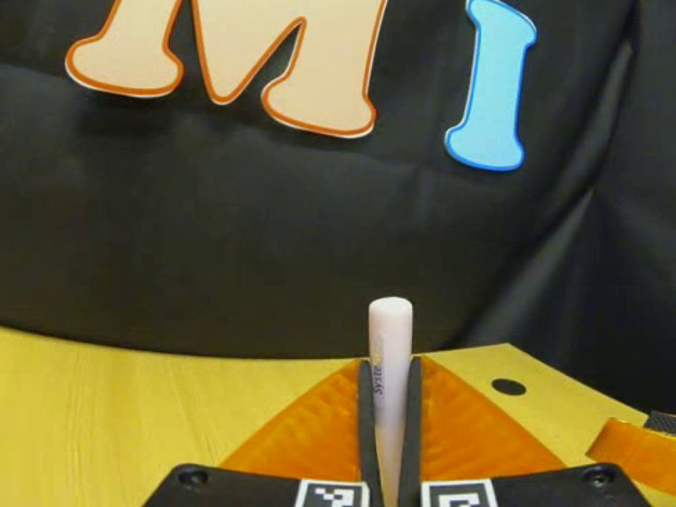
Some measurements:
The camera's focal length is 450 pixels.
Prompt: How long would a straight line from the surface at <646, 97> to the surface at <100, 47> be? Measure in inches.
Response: 35.3 in

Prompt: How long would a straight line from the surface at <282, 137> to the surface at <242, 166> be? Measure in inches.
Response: 2.2 in

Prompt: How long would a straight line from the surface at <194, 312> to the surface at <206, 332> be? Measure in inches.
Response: 1.3 in

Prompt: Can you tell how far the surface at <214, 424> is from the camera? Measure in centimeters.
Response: 38.7 cm

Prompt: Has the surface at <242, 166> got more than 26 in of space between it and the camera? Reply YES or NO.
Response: NO

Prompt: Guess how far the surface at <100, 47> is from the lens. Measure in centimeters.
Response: 33.6 cm

